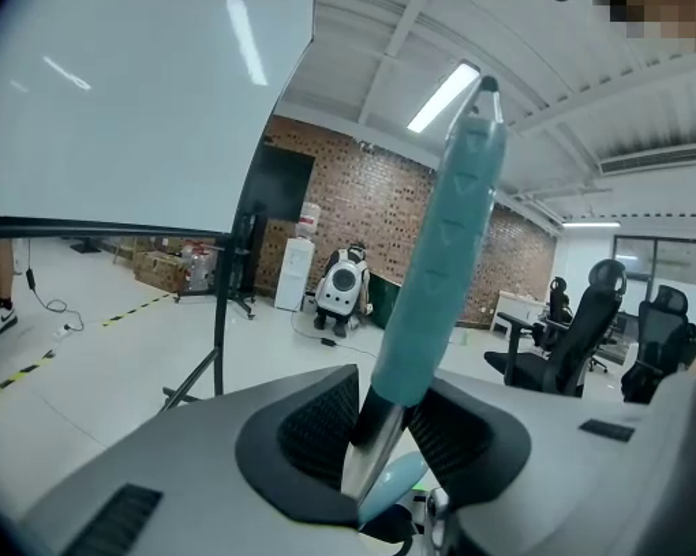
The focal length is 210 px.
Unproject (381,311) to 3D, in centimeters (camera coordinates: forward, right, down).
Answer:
(254.1, 41.2, 42.3)

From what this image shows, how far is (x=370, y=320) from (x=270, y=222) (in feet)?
6.205

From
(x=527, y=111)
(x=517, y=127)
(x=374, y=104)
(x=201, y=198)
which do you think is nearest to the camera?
(x=201, y=198)

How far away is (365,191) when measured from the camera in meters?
2.745

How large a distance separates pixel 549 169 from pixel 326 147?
3.470 metres

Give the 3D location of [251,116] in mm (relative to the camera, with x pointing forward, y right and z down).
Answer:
(499, -304, -471)

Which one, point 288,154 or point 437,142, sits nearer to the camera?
point 288,154

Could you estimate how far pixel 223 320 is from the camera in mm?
736

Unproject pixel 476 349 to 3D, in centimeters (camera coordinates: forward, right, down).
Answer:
(242.9, 173.9, 102.3)

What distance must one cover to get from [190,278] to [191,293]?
0.245 metres

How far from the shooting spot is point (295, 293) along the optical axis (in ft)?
8.100

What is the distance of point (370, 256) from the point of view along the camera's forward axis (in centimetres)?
291.7

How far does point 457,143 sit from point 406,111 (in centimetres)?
314.7

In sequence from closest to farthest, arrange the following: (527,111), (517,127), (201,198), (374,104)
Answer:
(201,198) → (527,111) → (517,127) → (374,104)

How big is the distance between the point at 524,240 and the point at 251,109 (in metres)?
4.963

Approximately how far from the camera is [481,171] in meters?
0.056

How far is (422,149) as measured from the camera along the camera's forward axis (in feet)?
8.918

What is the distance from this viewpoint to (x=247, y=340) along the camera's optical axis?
1.615m

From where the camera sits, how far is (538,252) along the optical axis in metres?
3.506

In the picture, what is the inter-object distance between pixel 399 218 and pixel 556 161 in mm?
2610

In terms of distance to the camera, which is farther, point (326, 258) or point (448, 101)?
point (326, 258)

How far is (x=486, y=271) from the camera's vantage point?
10.790 ft

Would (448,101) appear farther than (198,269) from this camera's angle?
No
